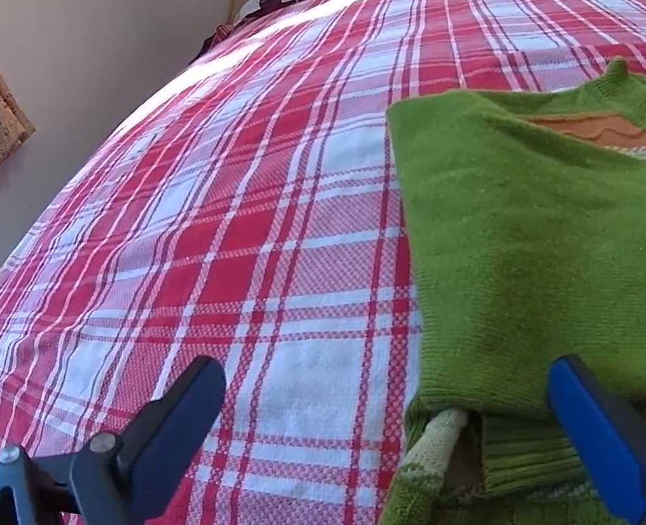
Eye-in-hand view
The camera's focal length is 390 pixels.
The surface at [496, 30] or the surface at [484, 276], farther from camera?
the surface at [496, 30]
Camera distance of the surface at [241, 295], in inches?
7.2 inches
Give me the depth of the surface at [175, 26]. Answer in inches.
63.0 inches
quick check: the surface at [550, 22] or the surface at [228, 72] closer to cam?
the surface at [550, 22]
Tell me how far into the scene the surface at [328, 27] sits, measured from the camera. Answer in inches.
22.0 inches
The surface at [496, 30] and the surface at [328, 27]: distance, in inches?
13.0 inches
